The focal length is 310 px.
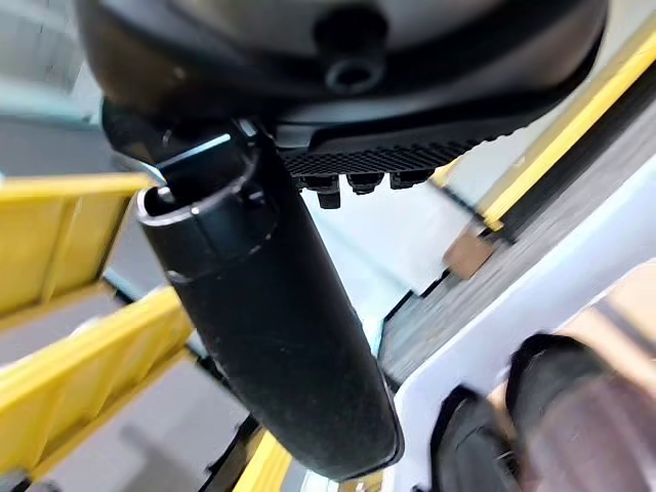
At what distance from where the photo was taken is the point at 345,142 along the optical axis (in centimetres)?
6.4

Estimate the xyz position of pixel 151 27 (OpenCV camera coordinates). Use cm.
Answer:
(-2.5, -3.3, 4.4)

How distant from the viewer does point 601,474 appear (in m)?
0.23

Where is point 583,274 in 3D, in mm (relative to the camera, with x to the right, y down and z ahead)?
(340, 23, 406)

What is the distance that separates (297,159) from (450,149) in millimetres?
35

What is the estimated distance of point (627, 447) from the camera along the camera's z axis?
22.9cm

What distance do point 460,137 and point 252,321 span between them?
0.190ft

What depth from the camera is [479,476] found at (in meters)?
0.35

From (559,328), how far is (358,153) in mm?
479

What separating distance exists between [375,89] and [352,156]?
0.02 meters

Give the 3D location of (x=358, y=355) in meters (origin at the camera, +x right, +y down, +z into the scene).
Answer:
(0.008, 0.025, 0.077)

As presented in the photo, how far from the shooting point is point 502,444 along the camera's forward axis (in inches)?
14.02

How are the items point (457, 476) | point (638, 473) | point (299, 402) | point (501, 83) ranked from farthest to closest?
point (457, 476) → point (638, 473) → point (299, 402) → point (501, 83)

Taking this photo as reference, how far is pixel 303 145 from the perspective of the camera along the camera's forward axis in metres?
0.06

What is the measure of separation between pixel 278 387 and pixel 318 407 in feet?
0.04

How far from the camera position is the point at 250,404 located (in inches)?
2.97

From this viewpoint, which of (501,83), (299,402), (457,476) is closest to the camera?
(501,83)

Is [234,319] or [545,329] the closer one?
[234,319]

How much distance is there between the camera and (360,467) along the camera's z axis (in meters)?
0.09

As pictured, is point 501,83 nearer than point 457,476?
Yes

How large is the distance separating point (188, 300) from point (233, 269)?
14 millimetres

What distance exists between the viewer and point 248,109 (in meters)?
0.06

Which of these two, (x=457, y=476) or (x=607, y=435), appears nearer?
(x=607, y=435)
